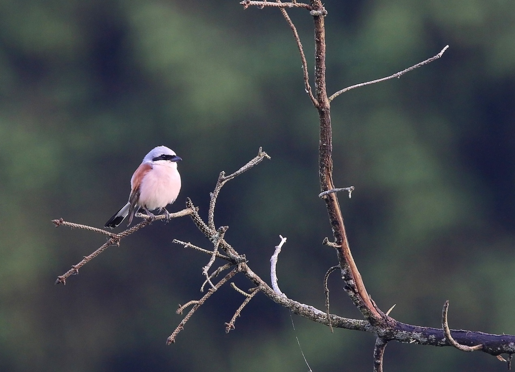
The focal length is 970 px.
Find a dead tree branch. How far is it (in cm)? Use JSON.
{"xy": [110, 240], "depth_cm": 159.3}
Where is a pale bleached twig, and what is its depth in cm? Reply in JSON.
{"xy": [391, 76], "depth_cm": 153.5}
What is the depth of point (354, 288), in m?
1.681
